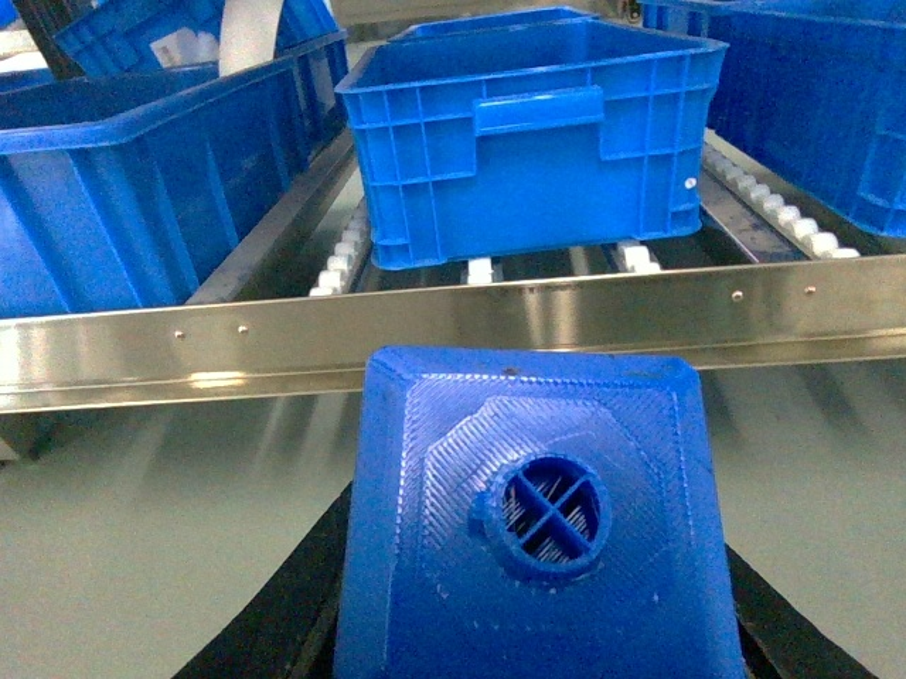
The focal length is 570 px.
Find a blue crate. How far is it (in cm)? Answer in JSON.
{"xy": [545, 135], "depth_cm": 47.7}
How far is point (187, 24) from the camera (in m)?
0.85
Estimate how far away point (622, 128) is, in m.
0.48
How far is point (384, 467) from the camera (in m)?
0.07
